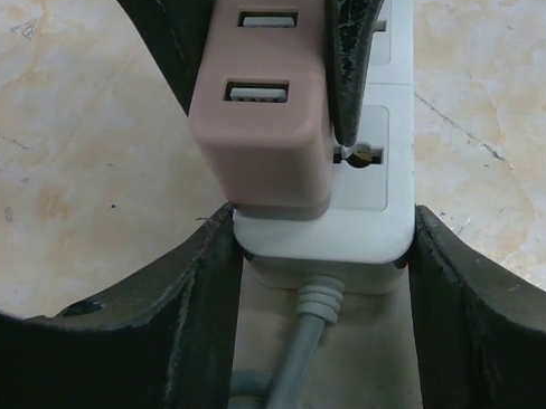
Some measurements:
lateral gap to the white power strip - 0.5 cm to the right
